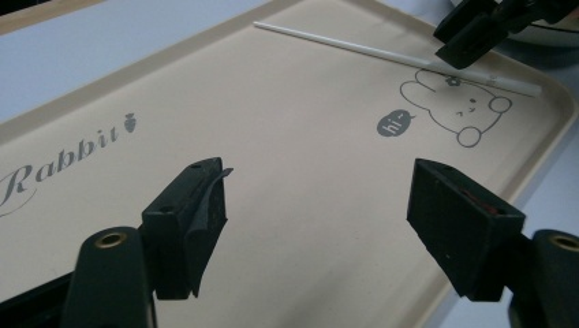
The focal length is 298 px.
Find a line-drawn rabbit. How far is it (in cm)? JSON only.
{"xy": [454, 104], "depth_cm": 27.7}
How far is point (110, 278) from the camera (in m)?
0.056
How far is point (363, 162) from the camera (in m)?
0.241
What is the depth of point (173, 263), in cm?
7.2
